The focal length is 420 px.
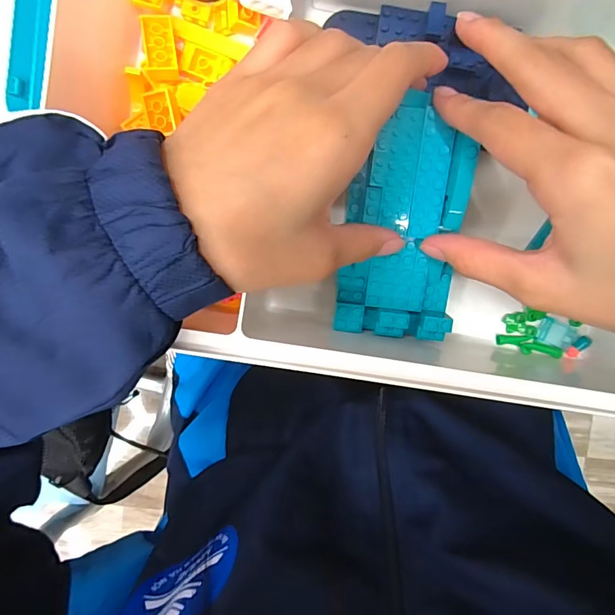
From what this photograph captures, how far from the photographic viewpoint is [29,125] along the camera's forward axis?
171 millimetres

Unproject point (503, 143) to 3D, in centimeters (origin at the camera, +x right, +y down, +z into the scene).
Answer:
(7.7, -6.4, 15.9)

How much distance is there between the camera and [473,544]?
0.693 ft

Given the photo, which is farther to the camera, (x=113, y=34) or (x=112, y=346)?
(x=113, y=34)

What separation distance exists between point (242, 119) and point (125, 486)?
2.045ft

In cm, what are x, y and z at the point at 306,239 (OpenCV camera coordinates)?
(0.0, -2.7, 16.8)

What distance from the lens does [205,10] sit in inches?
9.42

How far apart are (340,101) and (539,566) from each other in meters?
0.221

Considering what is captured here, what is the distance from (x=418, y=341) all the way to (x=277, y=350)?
0.090 m

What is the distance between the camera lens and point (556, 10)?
0.237 metres

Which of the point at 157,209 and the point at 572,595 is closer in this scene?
the point at 157,209

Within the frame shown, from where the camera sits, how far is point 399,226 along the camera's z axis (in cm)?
21.8

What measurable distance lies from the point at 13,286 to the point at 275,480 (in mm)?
176

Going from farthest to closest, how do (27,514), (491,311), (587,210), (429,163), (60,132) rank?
1. (27,514)
2. (491,311)
3. (429,163)
4. (60,132)
5. (587,210)

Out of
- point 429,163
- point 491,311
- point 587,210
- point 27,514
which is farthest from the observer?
point 27,514

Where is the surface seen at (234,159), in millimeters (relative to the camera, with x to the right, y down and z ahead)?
(-25, -52, 149)

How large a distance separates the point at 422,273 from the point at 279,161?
0.113m

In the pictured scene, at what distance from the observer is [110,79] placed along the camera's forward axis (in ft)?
0.741

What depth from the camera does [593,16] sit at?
9.12 inches

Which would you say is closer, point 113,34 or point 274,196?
point 274,196

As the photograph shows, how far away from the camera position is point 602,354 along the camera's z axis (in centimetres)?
24.2

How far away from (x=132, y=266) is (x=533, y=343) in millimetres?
232

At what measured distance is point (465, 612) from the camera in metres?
0.194
